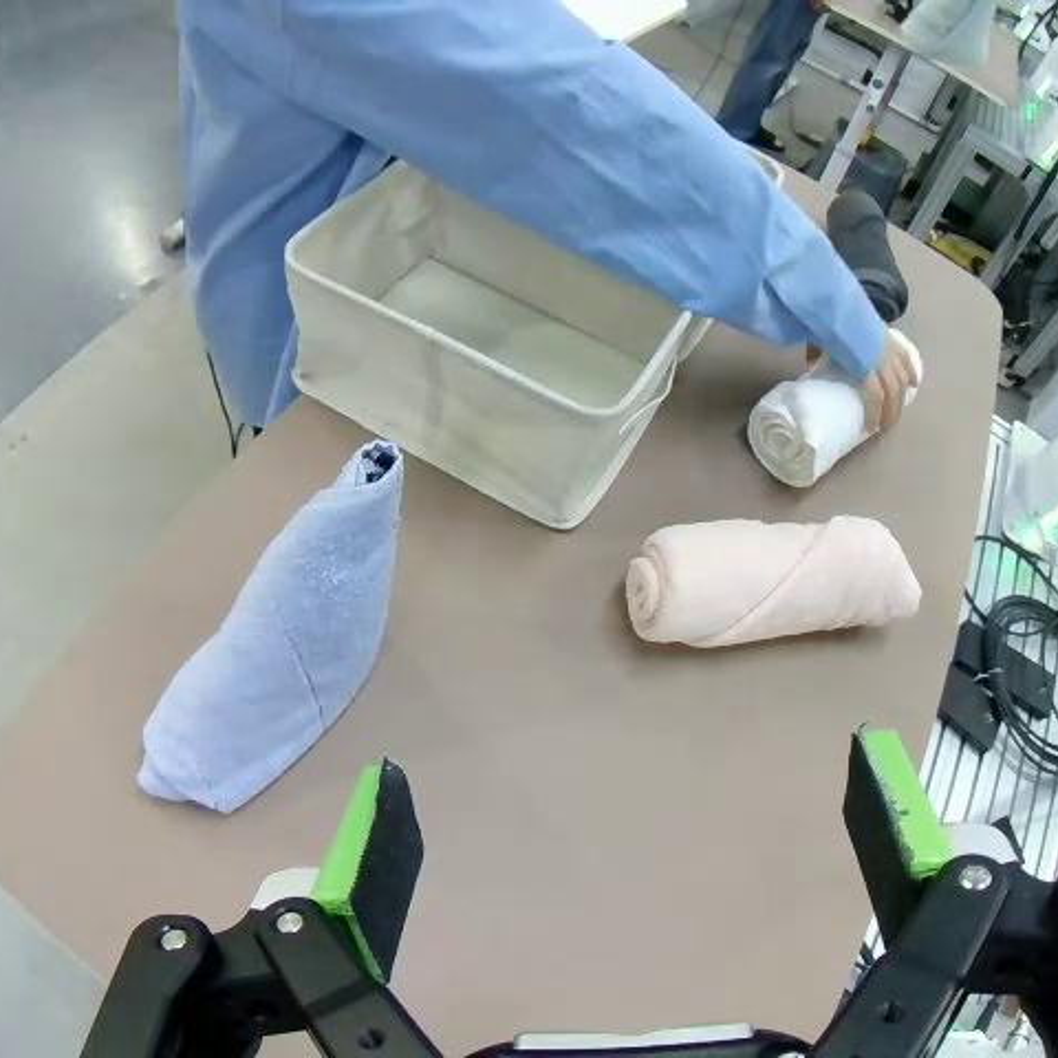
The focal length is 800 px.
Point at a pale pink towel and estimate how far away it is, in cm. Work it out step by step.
Pixel: (713, 583)
Edges: (766, 523), (777, 634)
Span in the image = √((777 - 766)² + (634 - 523)²) = 112 px
Physical span ≈ 8.3 cm
Distance from the camera = focal length · physical span / span in the image = 800 · 8.3 / 112 = 59.3 cm
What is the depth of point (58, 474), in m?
1.486
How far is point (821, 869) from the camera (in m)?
0.523
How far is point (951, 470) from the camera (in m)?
0.761
